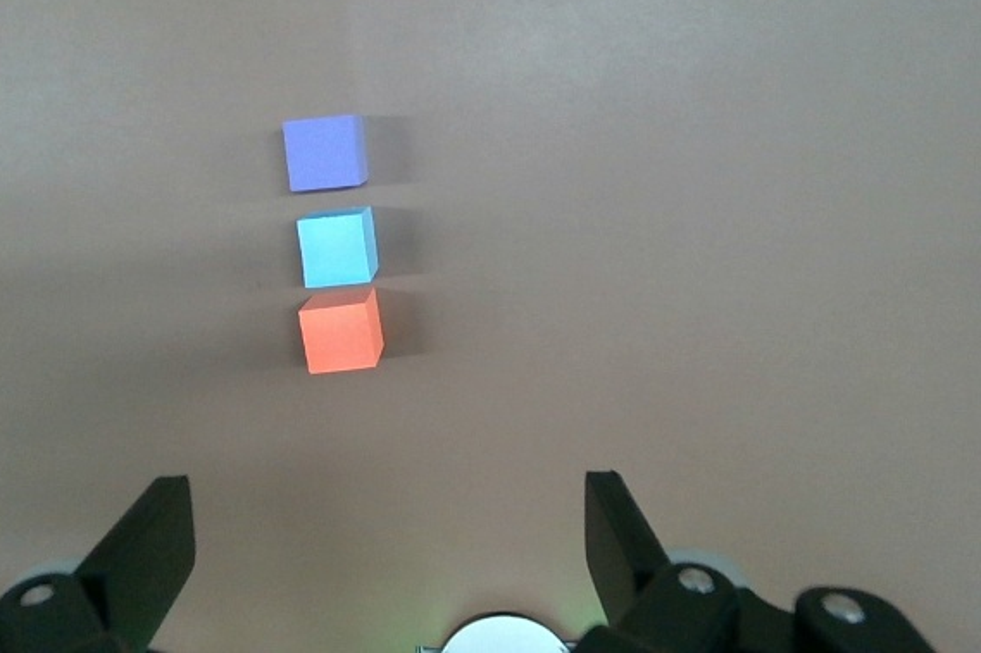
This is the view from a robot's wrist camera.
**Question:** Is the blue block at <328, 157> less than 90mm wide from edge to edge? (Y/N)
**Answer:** Y

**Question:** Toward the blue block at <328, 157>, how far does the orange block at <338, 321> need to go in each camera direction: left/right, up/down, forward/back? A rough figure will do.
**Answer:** 5mm to the left; 144mm up; 27mm back

